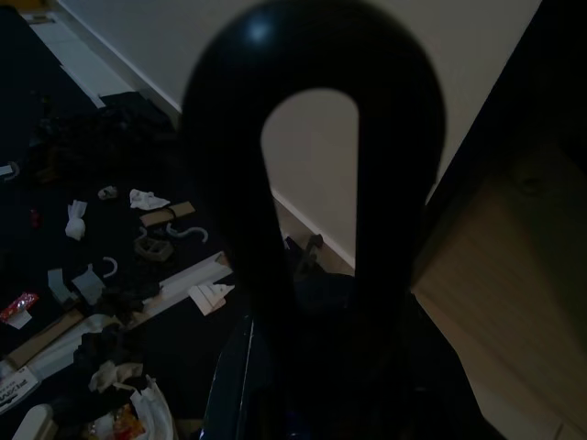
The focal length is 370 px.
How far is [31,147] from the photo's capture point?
81.2cm

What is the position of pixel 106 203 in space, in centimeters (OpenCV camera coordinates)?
(-40.6, -2.7, 80.1)

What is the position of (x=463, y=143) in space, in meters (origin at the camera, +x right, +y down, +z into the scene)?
(0.225, -0.097, 0.493)

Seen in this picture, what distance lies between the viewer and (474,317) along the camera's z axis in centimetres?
79.6

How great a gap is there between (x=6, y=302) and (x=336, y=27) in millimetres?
770

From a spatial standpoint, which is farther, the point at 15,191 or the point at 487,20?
the point at 15,191

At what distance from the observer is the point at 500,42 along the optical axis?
40.9 centimetres

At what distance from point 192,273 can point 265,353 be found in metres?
0.68

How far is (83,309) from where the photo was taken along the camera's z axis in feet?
2.06

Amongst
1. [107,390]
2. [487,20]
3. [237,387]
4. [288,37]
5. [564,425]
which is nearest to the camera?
[288,37]

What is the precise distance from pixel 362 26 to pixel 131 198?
0.86m

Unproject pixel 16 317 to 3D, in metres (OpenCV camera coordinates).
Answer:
(-0.451, 0.164, 0.600)

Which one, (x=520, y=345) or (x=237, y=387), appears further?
(x=520, y=345)

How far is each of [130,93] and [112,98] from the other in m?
0.06

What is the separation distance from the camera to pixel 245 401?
6.2 cm

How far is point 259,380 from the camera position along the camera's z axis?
0.07m

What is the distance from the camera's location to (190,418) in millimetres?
547

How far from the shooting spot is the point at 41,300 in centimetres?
62.8

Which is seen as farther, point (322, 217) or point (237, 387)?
point (322, 217)

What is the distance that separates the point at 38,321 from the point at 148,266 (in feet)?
0.62

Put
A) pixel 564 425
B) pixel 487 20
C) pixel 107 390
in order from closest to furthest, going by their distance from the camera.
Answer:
pixel 487 20 → pixel 107 390 → pixel 564 425

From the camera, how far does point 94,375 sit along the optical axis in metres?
0.54

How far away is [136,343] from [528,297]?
84.0 cm
